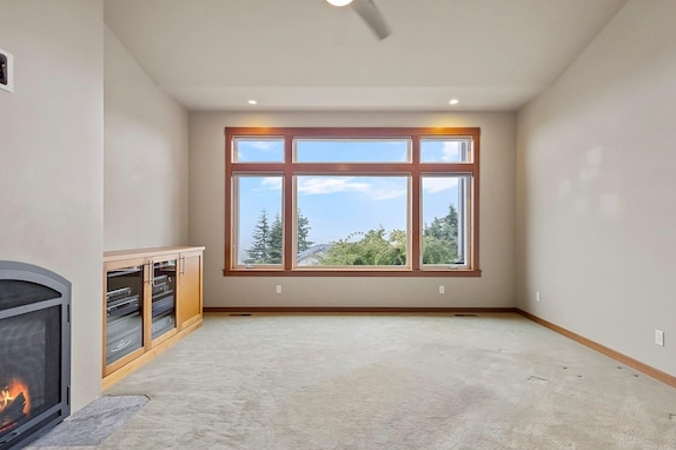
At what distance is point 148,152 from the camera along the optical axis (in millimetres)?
4104

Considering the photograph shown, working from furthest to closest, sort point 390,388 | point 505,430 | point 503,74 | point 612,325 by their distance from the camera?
point 503,74 → point 612,325 → point 390,388 → point 505,430

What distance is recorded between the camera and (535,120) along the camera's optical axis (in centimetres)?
462

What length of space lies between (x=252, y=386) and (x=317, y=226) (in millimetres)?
2970

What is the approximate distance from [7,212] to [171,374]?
5.60 feet

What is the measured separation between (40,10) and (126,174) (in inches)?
73.5

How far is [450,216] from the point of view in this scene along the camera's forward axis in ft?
17.1

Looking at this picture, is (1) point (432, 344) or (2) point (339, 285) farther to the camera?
(2) point (339, 285)

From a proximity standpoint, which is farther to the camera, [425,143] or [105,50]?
[425,143]

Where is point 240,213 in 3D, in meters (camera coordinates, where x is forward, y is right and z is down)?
(5.31, -1.48, -0.17)

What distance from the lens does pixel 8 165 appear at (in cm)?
181

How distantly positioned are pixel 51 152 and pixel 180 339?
242cm

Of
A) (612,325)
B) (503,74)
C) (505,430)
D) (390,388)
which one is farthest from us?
(503,74)

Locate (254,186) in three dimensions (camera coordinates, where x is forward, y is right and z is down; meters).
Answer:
(5.29, -1.26, -0.58)

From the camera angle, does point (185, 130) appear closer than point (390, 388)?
No

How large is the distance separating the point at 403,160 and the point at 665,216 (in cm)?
315

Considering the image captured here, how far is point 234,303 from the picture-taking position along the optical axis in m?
5.13

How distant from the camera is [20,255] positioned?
188 centimetres

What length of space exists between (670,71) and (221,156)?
5.02 meters

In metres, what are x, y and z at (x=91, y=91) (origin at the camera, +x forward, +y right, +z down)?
(2.40, -1.69, -0.91)

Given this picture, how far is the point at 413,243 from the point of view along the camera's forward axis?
5156 millimetres

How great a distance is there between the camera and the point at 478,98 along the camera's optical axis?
182 inches

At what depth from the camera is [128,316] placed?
2.96m
